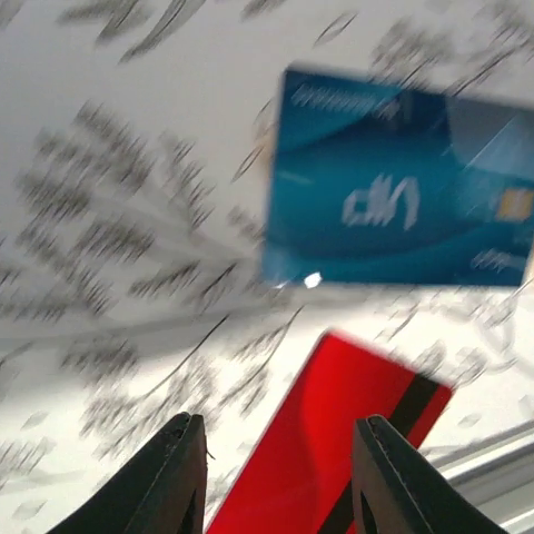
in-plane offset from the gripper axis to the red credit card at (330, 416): right: 2 cm and down: 3 cm
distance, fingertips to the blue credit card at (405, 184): 7 cm
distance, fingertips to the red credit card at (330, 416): 5 cm
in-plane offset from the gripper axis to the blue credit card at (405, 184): right: 3 cm and up: 4 cm
